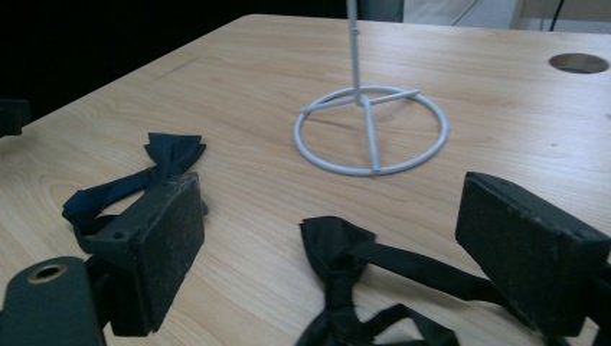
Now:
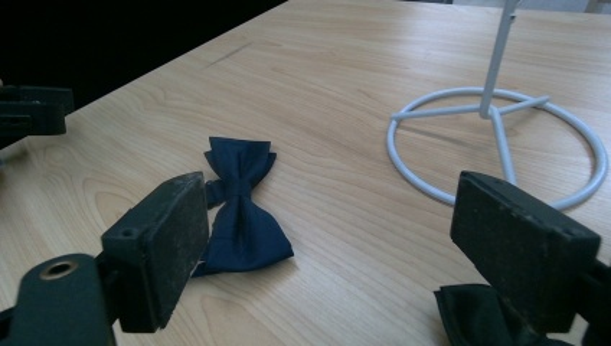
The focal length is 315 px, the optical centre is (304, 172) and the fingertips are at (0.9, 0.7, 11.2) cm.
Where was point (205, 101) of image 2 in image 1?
[151, 108]
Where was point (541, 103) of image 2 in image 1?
[412, 94]
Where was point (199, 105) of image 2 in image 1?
[146, 111]
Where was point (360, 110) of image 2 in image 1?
[279, 108]
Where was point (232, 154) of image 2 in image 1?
[167, 146]
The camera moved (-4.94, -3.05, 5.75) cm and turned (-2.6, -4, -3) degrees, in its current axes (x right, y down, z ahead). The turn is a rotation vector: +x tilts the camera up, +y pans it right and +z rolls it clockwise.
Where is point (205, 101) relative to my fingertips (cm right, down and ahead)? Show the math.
Same point in image 1: (151, 108)
Lens distortion: small
Corrected for the turn = (151, 108) rotated by (2.6, 4, 3) degrees = (180, 88)
Disparity in x = 180 - 205 = -25 px
Pixels from centre = 180 - 304 = -124 px
Depth = (focal length · move right - pixels from centre · move ahead) / disparity = (315 · (-4.94) - (-124) · 5.75) / (-25) = (-1556.1 - (-713)) / (-25) = -843.1 / (-25) = 33.7 cm
Right of the camera ≈ -10.7 cm
Down from the camera ≈ -7.7 cm
From the fingertips = (right, down, depth) - fingertips = (-10.7, -7.7, 33.7) - (0.9, 0.7, 11.2) = (-11.6, -8.4, 22.5) cm
Is that point where the fingertips would close? no
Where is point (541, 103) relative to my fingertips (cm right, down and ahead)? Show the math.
Same point in image 1: (412, 94)
Lens distortion: small
Corrected for the turn = (412, 94) rotated by (2.6, 4, 3) degrees = (443, 83)
Disparity in x = 443 - 541 = -98 px
Pixels from centre = 443 - 304 = 139 px
Depth = (focal length · move right - pixels from centre · move ahead) / disparity = (315 · (-4.94) - 139 · 5.75) / (-98) = (-1556.1 - 799.25) / (-98) = -2355.35 / (-98) = 24.0 cm
Right of the camera ≈ 18.2 cm
Down from the camera ≈ -5.4 cm
From the fingertips = (right, down, depth) - fingertips = (18.2, -5.4, 24.0) - (0.9, 0.7, 11.2) = (17.3, -6.1, 12.8) cm
Is that point where the fingertips would close? no
